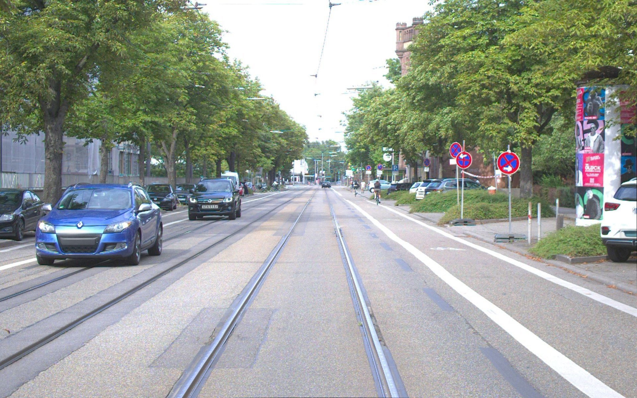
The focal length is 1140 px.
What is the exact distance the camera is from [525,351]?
10504 mm

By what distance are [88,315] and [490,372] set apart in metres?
5.38

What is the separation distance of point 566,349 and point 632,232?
1086cm

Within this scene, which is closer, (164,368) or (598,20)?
(164,368)

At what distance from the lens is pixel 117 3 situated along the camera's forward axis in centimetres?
3861

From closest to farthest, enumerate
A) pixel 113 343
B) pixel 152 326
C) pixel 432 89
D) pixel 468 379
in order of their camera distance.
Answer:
pixel 468 379
pixel 113 343
pixel 152 326
pixel 432 89

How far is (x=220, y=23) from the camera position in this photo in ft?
215

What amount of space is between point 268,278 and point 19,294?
13.8 ft

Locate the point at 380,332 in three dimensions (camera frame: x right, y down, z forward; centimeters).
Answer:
(65, 139, 1155)

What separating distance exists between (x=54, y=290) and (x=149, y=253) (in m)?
5.03

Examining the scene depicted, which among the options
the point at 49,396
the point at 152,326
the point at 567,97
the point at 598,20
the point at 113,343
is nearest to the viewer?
the point at 49,396

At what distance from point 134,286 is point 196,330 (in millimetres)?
4791

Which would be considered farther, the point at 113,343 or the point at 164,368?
the point at 113,343

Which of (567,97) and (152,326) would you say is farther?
(567,97)

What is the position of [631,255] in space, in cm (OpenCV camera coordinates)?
(602, 116, 2170)

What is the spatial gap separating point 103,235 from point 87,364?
11.1 meters

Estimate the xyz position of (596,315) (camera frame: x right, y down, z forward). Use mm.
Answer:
(3280, 1399, 13326)

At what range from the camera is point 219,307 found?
13.5 meters

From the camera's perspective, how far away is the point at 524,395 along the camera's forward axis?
8.21m

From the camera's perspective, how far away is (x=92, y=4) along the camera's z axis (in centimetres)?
3490

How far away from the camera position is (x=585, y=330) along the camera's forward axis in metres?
12.0

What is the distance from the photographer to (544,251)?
941 inches

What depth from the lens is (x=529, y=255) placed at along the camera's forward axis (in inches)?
978
